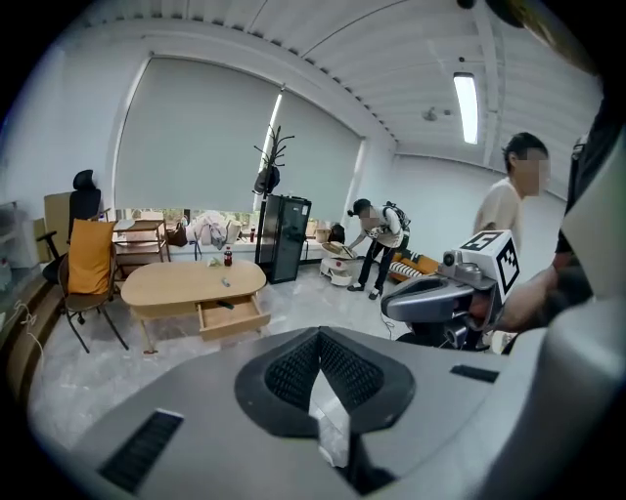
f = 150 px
**Question:** What is the depth value of the surface at <445, 309>? (in m)
**Answer:** 0.12 m

**Question:** Camera-to-surface at <407, 189> range? (in m)
**Answer:** 2.69 m

**Question:** distance camera the surface at <235, 203>
(in m)
**Answer:** 1.65 m

**Question:** camera to the surface at <414, 148> distance pls
(in m)
**Answer:** 2.34 m

**Question:** I'd like to know how much farther the surface at <255, 220> is than the surface at <334, 366> from where the camera is. (in m)
**Answer:** 1.86 m

**Question:** Give me the direct distance from the surface at <235, 203> to the surface at <255, 220>. (in m)
**Answer:** 0.37 m

**Question:** Measure the straight-line distance from the surface at <407, 189> to the surface at <306, 120>. (in m)
**Answer:** 2.37 m

